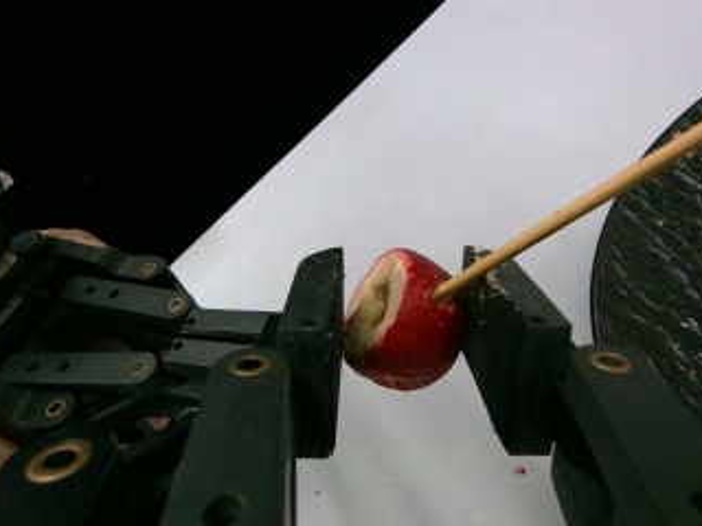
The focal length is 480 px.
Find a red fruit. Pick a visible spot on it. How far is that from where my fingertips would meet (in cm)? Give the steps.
Where the fingertips would meet: at (409, 290), depth ≈ 11.2 cm
Red fruit: at (402, 327), depth ≈ 8.4 cm
Forward = object depth − fingertip depth = 8.4 − 11.2 = -2.8 cm
Right of the fingertips ≈ -0.3 cm
Down from the fingertips ≈ 0.5 cm
Straight-line distance = √(forward² + right² + down²) = √((-2.8)² + (-0.3)² + 0.5²) = 2.9 cm
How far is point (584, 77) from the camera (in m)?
0.255
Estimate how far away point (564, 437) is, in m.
0.067
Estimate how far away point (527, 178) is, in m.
0.236
